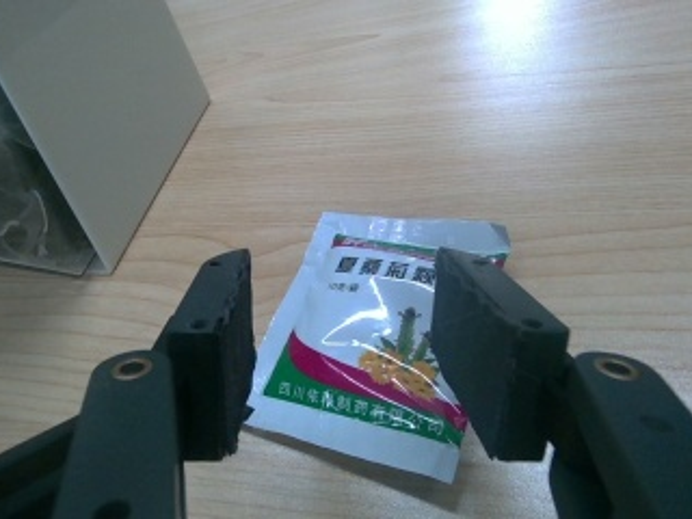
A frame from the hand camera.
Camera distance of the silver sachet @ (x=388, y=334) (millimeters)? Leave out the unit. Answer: 143
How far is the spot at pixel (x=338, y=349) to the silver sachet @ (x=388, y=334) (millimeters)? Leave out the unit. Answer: 16
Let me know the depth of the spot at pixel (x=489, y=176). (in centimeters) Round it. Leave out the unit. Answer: 19
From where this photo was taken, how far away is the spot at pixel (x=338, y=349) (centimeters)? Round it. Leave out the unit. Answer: 14
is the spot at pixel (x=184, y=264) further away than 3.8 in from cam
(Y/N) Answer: Y.
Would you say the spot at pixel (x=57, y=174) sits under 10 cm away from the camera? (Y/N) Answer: N.
